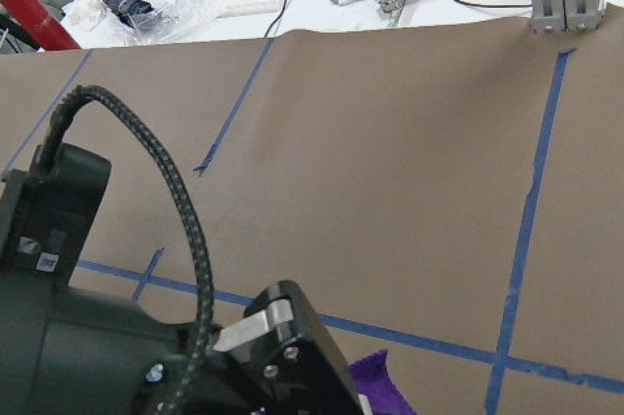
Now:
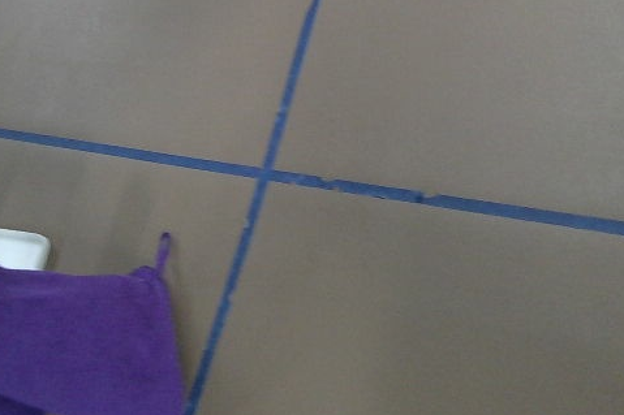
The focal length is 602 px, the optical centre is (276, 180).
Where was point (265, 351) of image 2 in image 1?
out of view
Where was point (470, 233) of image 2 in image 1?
out of view
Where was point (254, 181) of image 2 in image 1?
[489, 366]
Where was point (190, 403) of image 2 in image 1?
out of view
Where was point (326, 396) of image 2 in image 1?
out of view
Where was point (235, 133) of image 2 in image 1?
[462, 313]
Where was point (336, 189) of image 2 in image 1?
[585, 384]
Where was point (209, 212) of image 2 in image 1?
[440, 396]
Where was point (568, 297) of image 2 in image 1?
out of view
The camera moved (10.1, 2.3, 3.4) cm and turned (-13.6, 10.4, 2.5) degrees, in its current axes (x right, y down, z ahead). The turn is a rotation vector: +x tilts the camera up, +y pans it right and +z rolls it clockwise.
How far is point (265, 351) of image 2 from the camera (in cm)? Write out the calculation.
Same point in image 1: out of view, so can't triangulate
Depth by eye ≈ 44.3 cm
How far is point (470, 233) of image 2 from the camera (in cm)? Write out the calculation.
Same point in image 1: out of view, so can't triangulate
Depth by eye ≈ 43.3 cm
